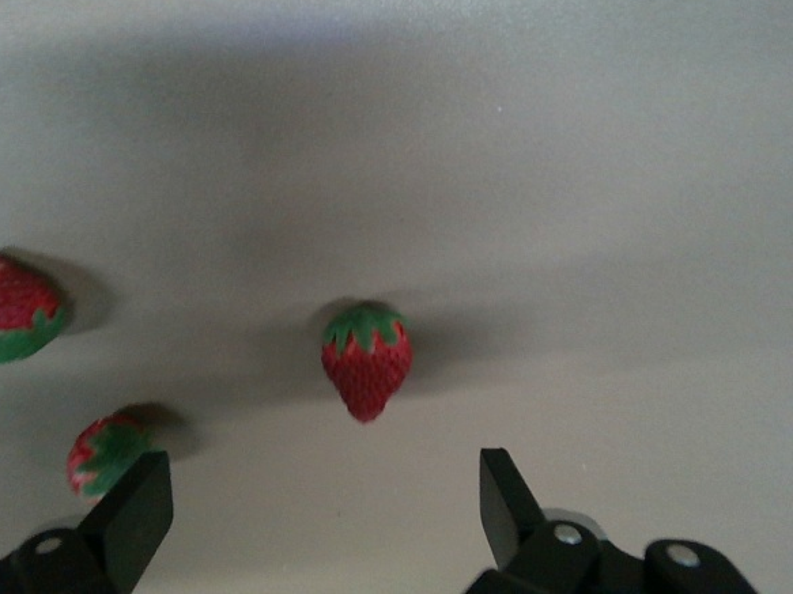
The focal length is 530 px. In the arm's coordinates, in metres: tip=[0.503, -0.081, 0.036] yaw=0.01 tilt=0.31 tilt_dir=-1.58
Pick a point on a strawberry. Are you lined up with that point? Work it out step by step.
Strawberry: at (367, 350)
Spot straight below the gripper: (332, 373)
Gap right in the image ~ 0.014 m
Gap up in the image ~ 0.024 m
Image right, in the arm's axes = (cos(yaw), sin(yaw)) = (cos(0.01), sin(0.01)) = (1.000, 0.010)
Image up, in the arm's axes = (-sin(yaw), cos(yaw)) = (-0.010, 1.000)
Move = gap right * image right + gap up * image up = 0.014 * (1.000, 0.010) + 0.024 * (-0.010, 1.000) = (0.014, 0.024) m
Goal = tip + move = (0.503, -0.081) + (0.014, 0.024) = (0.517, -0.057) m
Distance to move = sqrt(0.014**2 + 0.024**2) = 0.028 m
Lined up (within 0.02 m)? 0.028 >= 0.02, so no
